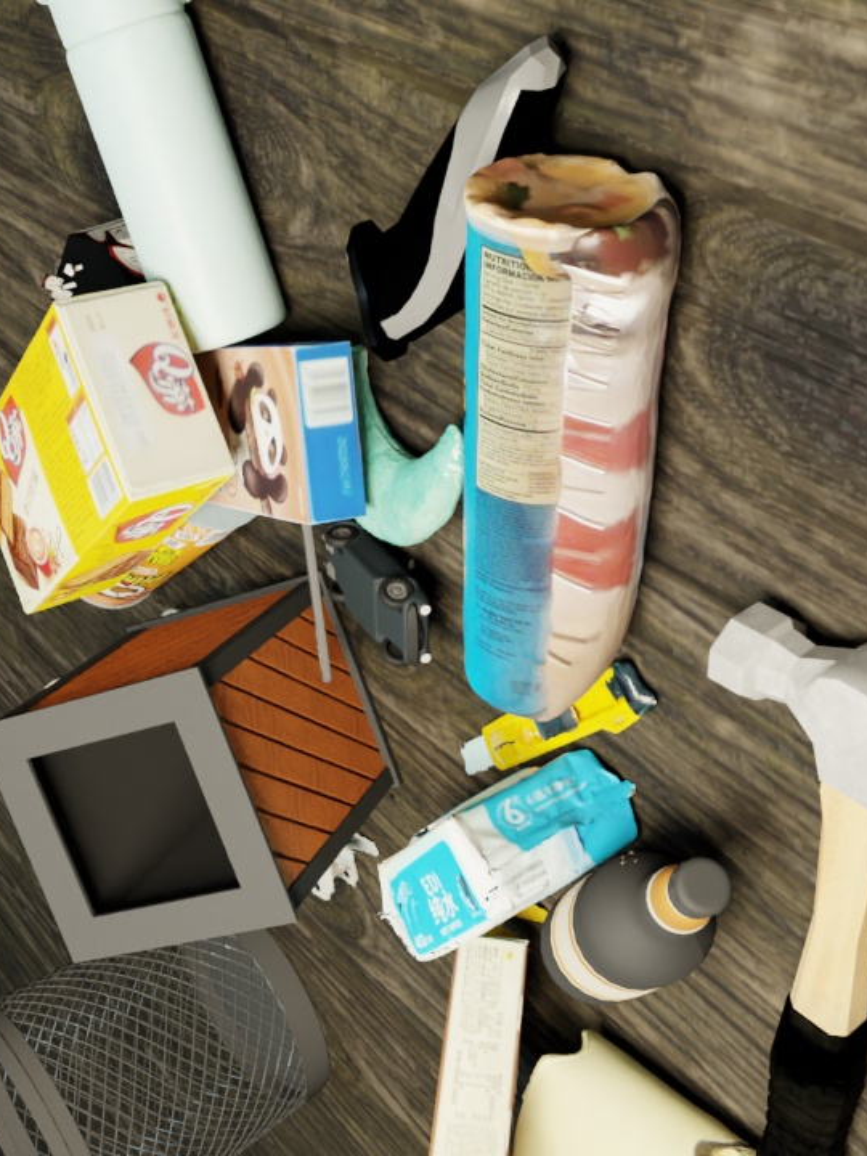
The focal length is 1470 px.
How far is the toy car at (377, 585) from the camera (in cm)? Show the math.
Edges: (346, 523), (418, 664)
Physical span across the line of sight ≈ 8.4 cm
Span in the image = √((418 − 346)² + (664 − 523)²) = 158 px
Depth = focal length × physical span ÷ span in the image = 1470 × 8.4 ÷ 158 = 78.2 cm
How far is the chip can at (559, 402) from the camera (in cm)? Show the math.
Edges: (570, 155), (562, 713)
Physical span across the line of sight ≈ 22.4 cm
Span in the image = √((570 − 562)² + (713 − 155)²) = 558 px
Depth = focal length × physical span ÷ span in the image = 1470 × 22.4 ÷ 558 = 59.0 cm
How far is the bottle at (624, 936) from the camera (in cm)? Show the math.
Edges: (541, 929), (716, 928)
Physical span across the line of sight ≈ 7.7 cm
Span in the image = √((716 − 541)² + (929 − 928)²) = 175 px
Depth = focal length × physical span ÷ span in the image = 1470 × 7.7 ÷ 175 = 64.7 cm
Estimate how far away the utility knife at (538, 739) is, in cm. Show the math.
Edges: (464, 769), (646, 683)
Physical span across the line of sight ≈ 10.1 cm
Span in the image = √((646 − 464)² + (769 − 683)²) = 201 px
Depth = focal length × physical span ÷ span in the image = 1470 × 10.1 ÷ 201 = 73.9 cm
